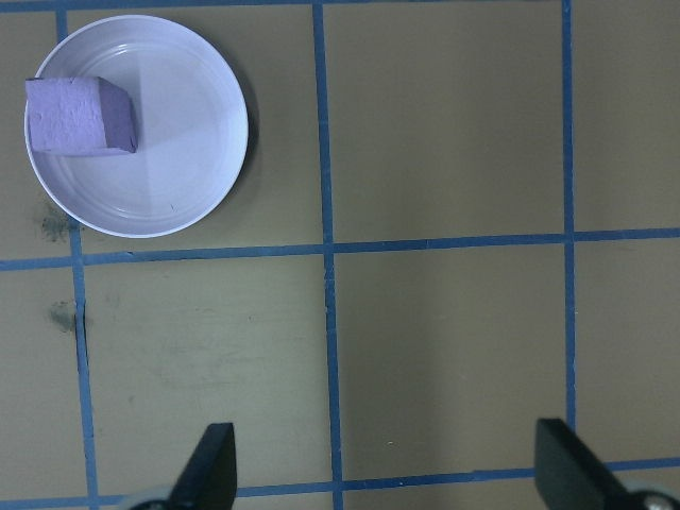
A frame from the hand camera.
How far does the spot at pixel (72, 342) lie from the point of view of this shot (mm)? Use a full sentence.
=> The camera is separated from the spot at pixel (72, 342) by 471 mm.
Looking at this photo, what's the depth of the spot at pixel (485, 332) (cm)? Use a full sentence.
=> The spot at pixel (485, 332) has a depth from the camera of 48.9 cm.
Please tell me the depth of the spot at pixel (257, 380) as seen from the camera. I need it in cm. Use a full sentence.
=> The z-distance from the camera to the spot at pixel (257, 380) is 48.1 cm.
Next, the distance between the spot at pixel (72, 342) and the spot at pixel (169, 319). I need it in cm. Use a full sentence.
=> Going straight from the spot at pixel (72, 342) to the spot at pixel (169, 319) covers 9.5 cm.
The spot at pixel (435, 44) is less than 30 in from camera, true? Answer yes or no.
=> Yes.
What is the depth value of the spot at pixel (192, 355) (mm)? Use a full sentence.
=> The spot at pixel (192, 355) has a depth from the camera of 477 mm.
